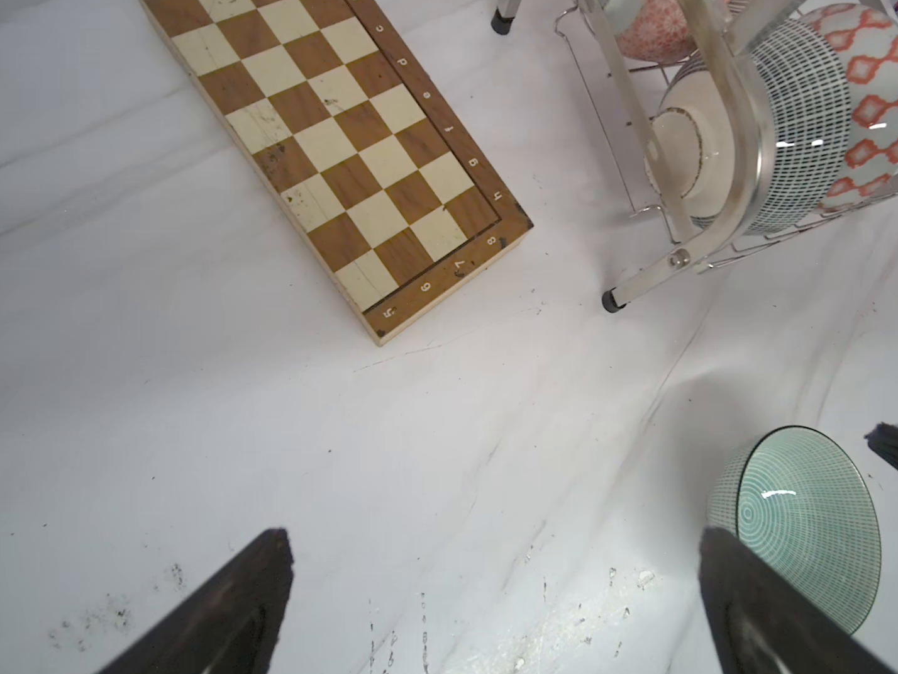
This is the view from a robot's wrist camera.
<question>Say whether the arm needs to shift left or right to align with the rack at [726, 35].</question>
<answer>right</answer>
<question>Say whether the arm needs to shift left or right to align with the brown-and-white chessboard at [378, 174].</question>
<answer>left</answer>
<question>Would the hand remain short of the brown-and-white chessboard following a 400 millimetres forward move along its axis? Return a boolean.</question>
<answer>false</answer>
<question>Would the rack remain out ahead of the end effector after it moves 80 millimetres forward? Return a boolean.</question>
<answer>true</answer>
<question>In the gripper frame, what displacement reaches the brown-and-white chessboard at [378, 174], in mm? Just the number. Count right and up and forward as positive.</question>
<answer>[-67, +44, +201]</answer>
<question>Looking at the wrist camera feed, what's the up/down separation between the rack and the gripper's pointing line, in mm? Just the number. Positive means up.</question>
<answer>+106</answer>
